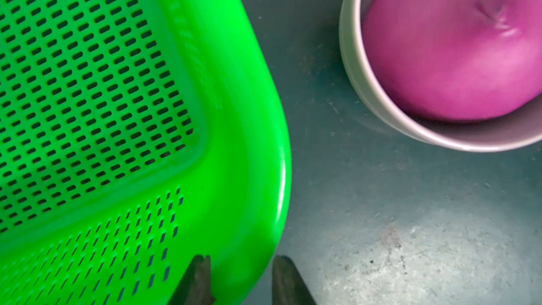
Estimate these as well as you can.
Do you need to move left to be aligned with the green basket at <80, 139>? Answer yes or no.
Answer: Yes
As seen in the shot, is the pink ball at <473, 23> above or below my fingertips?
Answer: Above
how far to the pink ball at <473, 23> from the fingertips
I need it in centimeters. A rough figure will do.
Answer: 13 centimeters
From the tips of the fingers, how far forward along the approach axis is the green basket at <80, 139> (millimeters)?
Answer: 85 millimeters
